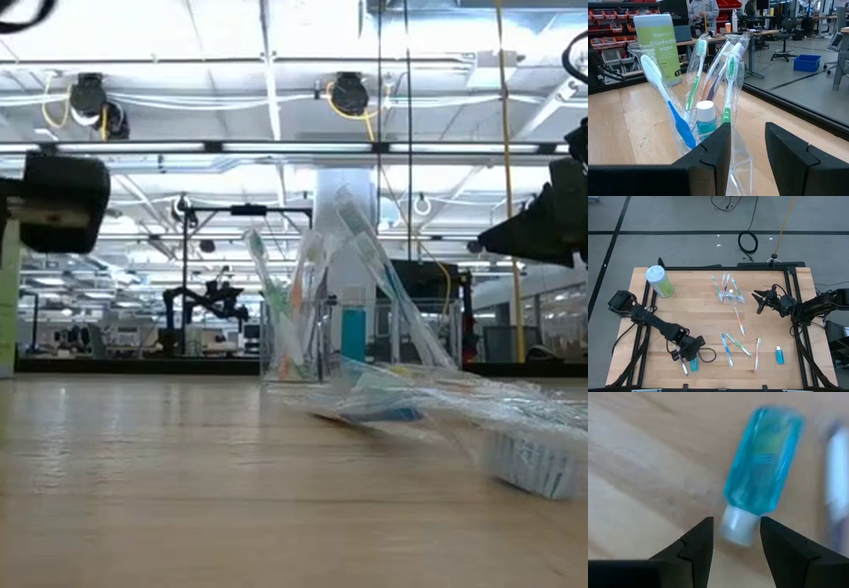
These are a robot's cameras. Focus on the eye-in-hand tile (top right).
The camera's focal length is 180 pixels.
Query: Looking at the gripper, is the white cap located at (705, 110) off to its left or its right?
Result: left
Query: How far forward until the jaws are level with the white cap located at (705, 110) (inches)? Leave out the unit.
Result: 4.0
